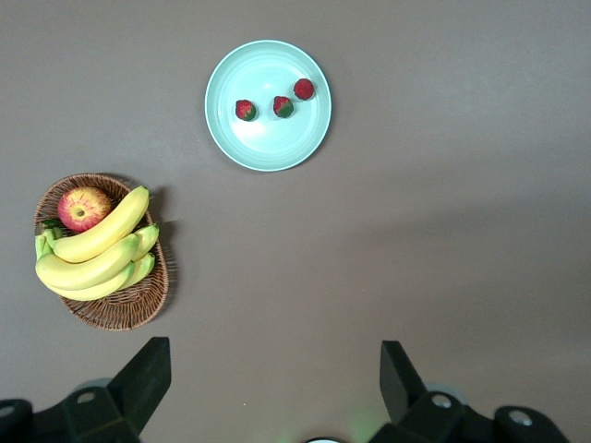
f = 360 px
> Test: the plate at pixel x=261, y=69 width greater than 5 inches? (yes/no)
yes
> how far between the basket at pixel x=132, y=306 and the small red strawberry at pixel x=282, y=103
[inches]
17.5
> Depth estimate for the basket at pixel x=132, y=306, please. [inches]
25.4
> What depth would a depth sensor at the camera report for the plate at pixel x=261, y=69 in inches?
22.4
